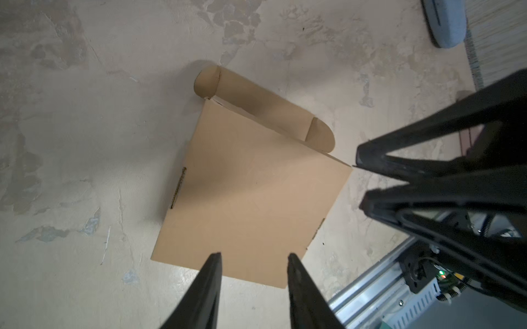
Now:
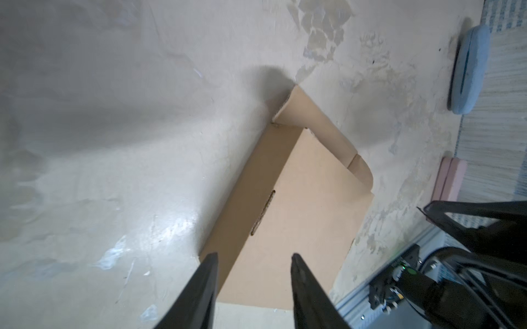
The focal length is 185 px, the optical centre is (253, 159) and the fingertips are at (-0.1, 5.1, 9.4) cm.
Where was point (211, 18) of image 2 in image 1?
[136, 40]
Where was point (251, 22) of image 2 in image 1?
[168, 33]
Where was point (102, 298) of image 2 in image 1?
[90, 259]
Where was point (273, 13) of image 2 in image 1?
[185, 22]
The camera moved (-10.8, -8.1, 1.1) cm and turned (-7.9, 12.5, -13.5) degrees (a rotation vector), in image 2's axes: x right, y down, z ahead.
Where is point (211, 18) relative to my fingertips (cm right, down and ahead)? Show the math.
Same point in image 1: (136, 40)
Lens distortion: small
Without the rotation = (136, 40) rotated by (7.9, -12.5, 13.5) degrees = (95, -67)
Disparity in x = 95 - 211 = -116 px
Pixels from centre = 95 - 253 = -158 px
Depth = (focal length * move right - pixels from centre * move ahead) / disparity = (185 * (-10.8) - (-158) * 1.1) / (-116) = (-1998 - (-173.8)) / (-116) = -1824.2 / (-116) = 15.7 cm
Right of the camera: about -3.5 cm
Down from the camera: about -11.2 cm
From the fingertips = (right, down, depth) - fingertips = (-3.5, -11.2, 15.7) - (-0.1, 5.1, 9.4) = (-3.4, -16.3, 6.3) cm
Would closing now pinch that exact spot? no
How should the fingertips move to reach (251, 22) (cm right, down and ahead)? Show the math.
Same point in image 1: (168, 33)
Lens distortion: small
Without the rotation = (168, 33) rotated by (7.9, -12.5, 13.5) degrees = (143, -56)
Disparity in x = 143 - 251 = -108 px
Pixels from centre = 143 - 253 = -110 px
Depth = (focal length * move right - pixels from centre * move ahead) / disparity = (185 * (-10.8) - (-110) * 1.1) / (-108) = (-1998 - (-121)) / (-108) = -1877 / (-108) = 17.4 cm
Right of the camera: about -0.1 cm
Down from the camera: about -12.1 cm
From the fingertips = (right, down, depth) - fingertips = (-0.1, -12.1, 17.4) - (-0.1, 5.1, 9.4) = (0.0, -17.2, 8.0) cm
Would closing now pinch that exact spot? no
